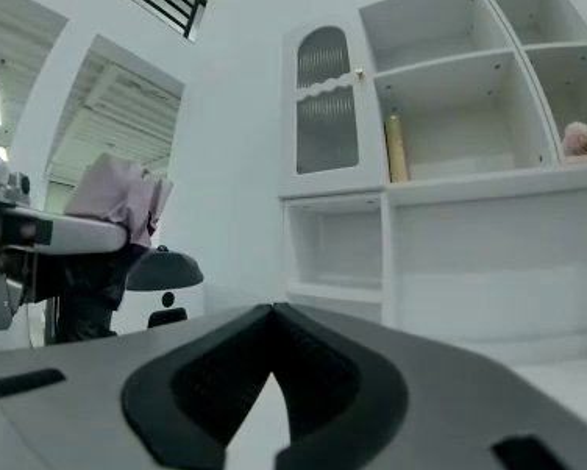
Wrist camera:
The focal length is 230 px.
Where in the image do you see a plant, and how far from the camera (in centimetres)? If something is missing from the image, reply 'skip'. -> skip
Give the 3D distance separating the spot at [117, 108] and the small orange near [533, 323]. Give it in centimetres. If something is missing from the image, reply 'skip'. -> skip
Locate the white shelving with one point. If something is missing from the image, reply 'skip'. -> [470, 205]
